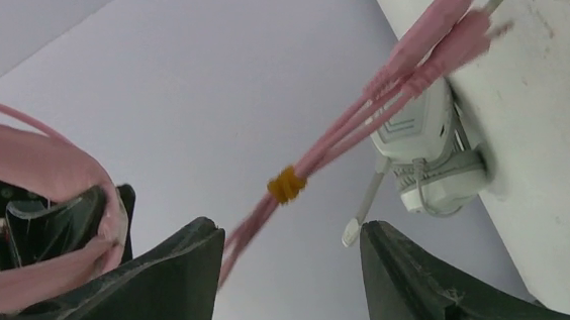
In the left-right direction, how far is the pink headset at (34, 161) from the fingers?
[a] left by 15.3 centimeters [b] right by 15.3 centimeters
[a]
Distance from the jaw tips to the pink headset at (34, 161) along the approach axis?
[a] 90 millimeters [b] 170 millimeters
[a]
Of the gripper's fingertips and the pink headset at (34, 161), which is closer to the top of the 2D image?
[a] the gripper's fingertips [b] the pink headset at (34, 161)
[b]
